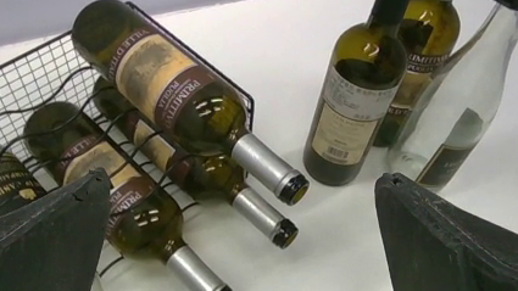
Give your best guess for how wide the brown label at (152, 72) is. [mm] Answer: approximately 65 millimetres
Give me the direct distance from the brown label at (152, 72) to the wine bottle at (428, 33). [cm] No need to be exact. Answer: approximately 28 centimetres
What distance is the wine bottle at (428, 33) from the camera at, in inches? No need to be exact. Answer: approximately 19 inches
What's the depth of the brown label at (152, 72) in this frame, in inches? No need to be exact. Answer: approximately 17 inches
